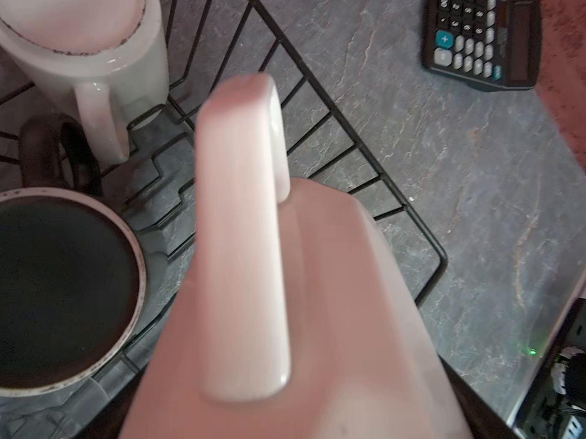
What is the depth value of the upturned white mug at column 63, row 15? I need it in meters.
Around 0.137 meters

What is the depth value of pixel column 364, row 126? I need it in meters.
Around 0.317 meters

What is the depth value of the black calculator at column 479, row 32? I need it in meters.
Around 0.345 meters

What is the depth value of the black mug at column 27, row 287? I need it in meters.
Around 0.118 meters

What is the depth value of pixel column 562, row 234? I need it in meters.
Around 0.415 meters

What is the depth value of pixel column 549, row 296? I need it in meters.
Around 0.402 meters

